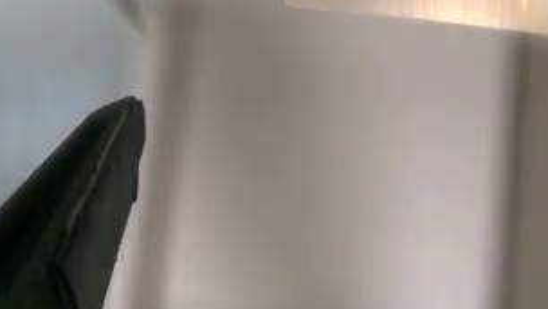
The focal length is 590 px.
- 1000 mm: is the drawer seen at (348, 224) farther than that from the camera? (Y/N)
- N
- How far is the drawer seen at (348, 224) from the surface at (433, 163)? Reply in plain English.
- Straight line: 92 mm.
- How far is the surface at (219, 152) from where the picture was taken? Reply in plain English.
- I'd say 518 mm.
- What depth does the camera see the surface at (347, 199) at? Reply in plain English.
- I'd say 510 mm.
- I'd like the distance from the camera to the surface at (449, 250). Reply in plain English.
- Approximately 509 mm.
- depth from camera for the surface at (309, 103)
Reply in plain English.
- 516 mm from the camera.
